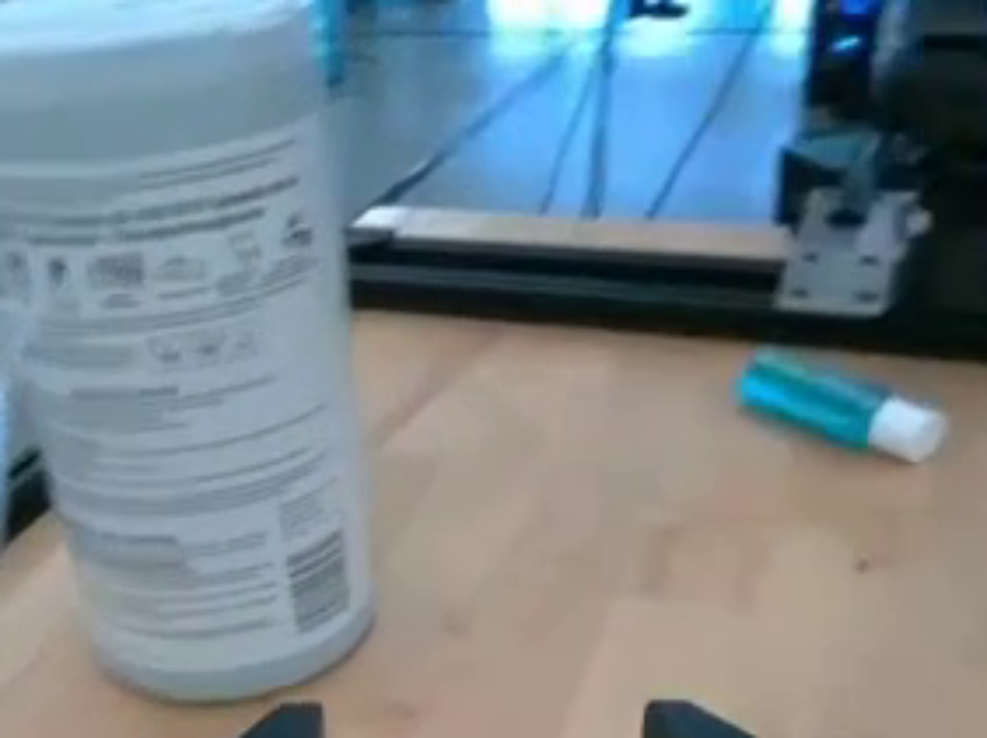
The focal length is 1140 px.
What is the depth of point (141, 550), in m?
0.35
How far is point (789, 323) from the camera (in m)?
0.57
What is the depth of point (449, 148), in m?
3.58
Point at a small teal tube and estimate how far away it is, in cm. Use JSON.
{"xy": [803, 393], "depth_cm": 50.2}
